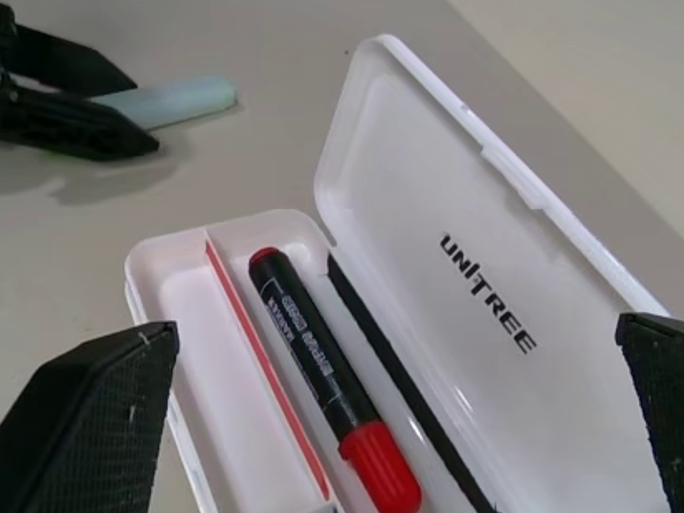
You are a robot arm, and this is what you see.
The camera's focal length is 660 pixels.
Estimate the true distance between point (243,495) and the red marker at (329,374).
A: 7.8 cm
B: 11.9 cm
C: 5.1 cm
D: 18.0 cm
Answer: C: 5.1 cm
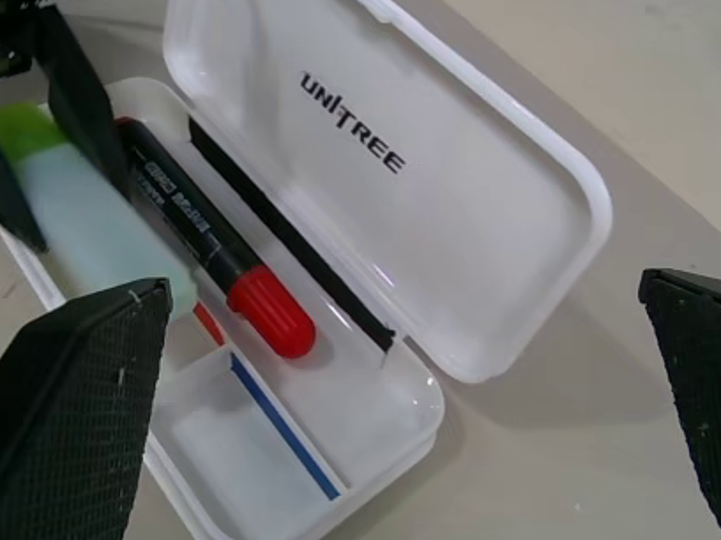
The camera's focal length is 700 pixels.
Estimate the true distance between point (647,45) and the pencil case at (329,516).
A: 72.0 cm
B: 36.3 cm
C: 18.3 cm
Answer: B: 36.3 cm
